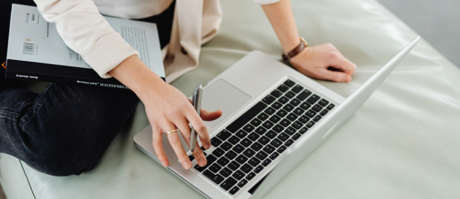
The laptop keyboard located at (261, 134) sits 31.5in from the camera.
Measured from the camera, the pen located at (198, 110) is 28.5in away.
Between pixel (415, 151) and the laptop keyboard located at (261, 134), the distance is 11.7in.
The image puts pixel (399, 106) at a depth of 36.2in.
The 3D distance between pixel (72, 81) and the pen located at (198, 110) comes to 9.2in.
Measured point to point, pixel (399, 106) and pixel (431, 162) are 5.5in apart.
